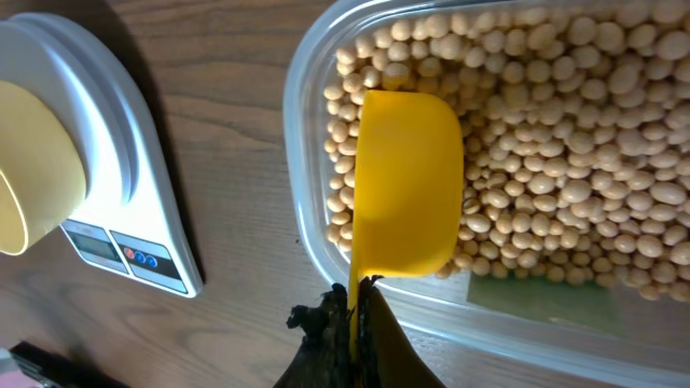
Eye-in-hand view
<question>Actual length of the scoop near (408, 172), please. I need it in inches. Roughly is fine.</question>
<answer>approx. 2 inches</answer>
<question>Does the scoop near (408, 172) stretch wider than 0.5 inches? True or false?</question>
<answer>true</answer>
